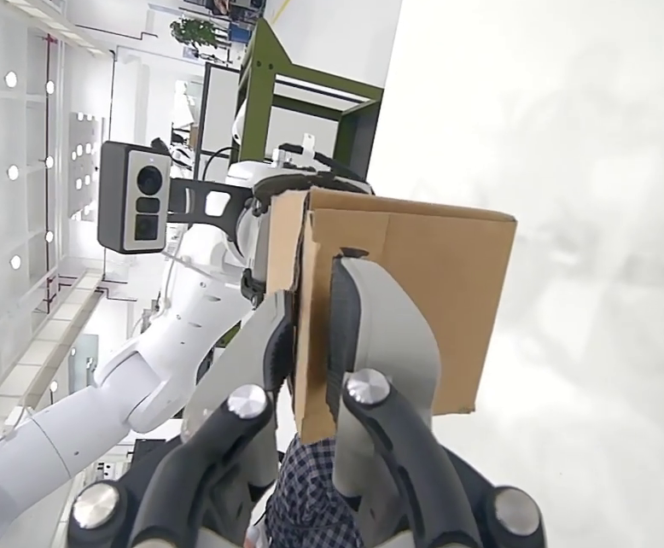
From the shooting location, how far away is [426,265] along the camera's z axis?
0.141 m

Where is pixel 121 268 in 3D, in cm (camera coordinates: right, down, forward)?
(-311.7, -10.4, 587.8)

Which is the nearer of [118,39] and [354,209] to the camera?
[354,209]

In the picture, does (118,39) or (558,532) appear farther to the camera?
(118,39)

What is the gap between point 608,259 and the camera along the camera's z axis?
0.265 m

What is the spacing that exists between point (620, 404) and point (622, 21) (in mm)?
252

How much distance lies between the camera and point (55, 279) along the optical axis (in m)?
5.992

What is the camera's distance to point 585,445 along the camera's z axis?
26.7cm

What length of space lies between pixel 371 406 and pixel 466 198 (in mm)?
370

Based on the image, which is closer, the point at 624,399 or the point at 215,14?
the point at 624,399

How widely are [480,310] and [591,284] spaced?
173mm

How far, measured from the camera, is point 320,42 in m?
2.672

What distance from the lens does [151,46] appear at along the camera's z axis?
5.608 meters

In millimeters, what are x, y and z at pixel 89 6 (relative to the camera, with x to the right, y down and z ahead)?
(-3295, -3634, 5306)

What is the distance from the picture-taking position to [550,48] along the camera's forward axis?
0.324 metres

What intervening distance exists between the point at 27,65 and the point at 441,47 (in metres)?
7.085

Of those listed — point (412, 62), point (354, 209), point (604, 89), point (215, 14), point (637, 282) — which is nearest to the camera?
point (354, 209)

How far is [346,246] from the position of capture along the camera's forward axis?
0.132 meters

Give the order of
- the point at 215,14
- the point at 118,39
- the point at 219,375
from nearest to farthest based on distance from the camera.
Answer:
the point at 219,375 → the point at 215,14 → the point at 118,39

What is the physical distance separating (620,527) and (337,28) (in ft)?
8.806

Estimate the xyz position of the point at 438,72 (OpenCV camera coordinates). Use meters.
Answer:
(0.122, -0.238, 0.480)

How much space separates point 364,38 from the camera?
2.020 meters

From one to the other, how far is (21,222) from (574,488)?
6.963m
